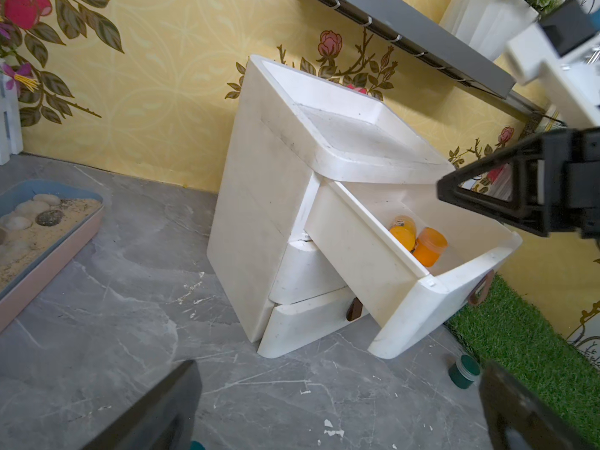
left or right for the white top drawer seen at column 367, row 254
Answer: Right!
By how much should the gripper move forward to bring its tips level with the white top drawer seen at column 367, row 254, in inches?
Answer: Close to 5.5 inches.
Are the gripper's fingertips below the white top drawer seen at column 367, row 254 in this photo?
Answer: Yes.
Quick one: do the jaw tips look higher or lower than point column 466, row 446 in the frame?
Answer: In the frame, the jaw tips appear higher than point column 466, row 446.
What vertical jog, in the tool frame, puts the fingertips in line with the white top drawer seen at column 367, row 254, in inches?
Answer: The gripper should go 1.9 inches down.
